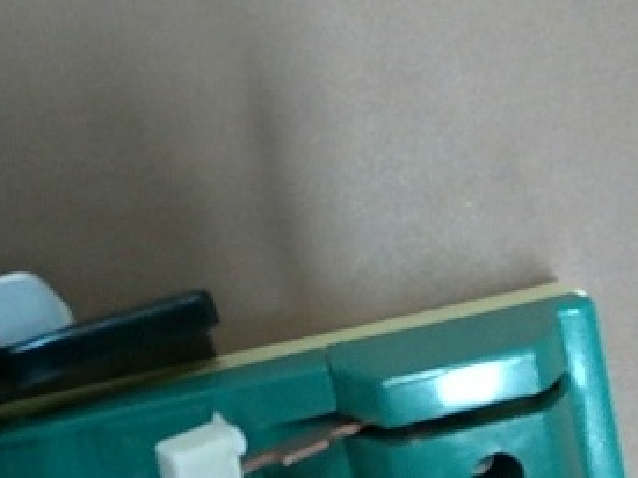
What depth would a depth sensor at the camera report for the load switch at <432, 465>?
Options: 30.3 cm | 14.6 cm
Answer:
14.6 cm
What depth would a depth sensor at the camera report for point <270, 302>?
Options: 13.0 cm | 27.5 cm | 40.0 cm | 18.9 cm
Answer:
18.9 cm
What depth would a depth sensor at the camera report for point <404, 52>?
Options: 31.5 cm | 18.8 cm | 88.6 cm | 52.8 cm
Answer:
18.8 cm
